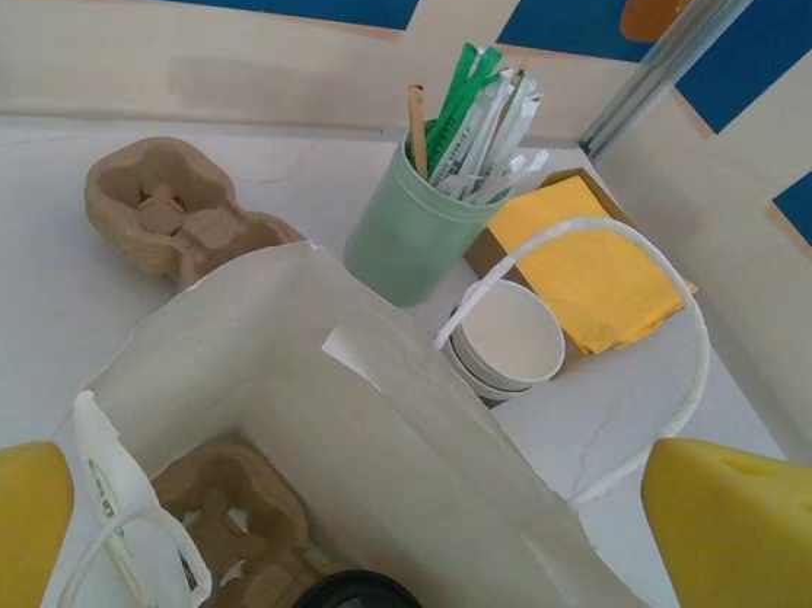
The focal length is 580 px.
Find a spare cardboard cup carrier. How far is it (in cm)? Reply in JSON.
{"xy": [164, 207], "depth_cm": 50.9}
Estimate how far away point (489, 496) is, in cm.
24.6
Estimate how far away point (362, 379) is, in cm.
27.2
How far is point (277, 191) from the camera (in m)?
0.615
